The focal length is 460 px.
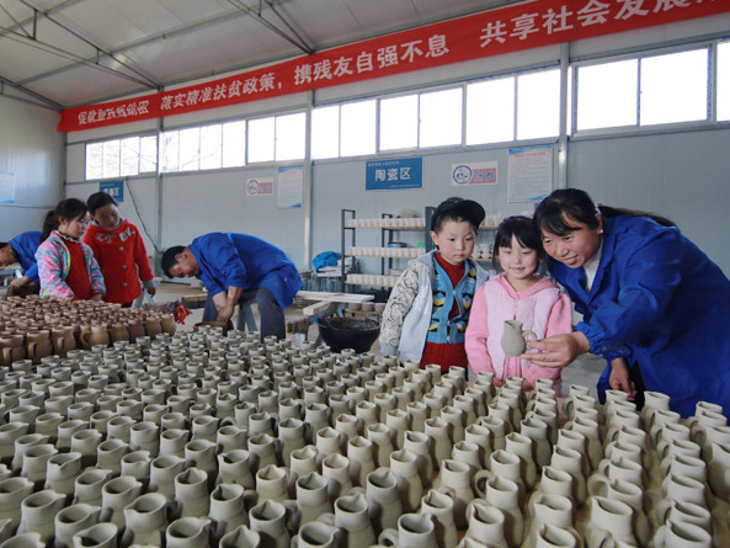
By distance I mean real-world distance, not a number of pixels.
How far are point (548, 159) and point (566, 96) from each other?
2.35ft

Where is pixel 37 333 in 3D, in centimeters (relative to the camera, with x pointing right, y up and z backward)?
(-103, -19, -138)

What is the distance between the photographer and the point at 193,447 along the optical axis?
2.46 ft

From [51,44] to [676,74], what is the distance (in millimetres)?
9182

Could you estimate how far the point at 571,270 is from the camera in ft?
5.11

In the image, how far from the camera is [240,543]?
54 cm

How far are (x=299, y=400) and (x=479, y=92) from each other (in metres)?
5.93

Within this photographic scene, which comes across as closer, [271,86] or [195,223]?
[271,86]

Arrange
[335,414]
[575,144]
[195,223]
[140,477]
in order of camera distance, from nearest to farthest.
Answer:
[140,477] → [335,414] → [575,144] → [195,223]

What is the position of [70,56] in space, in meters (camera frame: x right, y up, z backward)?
(-5.23, 3.87, -7.80)

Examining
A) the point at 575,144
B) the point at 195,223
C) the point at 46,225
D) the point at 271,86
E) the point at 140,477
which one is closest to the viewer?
the point at 140,477

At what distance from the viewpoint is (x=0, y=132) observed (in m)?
9.11

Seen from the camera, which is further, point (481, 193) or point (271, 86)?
point (271, 86)

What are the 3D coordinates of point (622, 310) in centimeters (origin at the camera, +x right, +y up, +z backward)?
(66, -10, -124)

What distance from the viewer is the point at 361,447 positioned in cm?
76

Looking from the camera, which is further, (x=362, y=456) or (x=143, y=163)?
(x=143, y=163)

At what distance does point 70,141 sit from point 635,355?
12.0 meters

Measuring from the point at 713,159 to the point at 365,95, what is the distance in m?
4.21

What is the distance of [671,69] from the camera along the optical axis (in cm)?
512

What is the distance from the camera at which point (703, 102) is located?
5.04 metres

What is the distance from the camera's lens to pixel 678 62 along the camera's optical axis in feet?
16.7

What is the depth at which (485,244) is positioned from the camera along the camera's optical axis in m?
5.95

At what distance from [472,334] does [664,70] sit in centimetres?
502
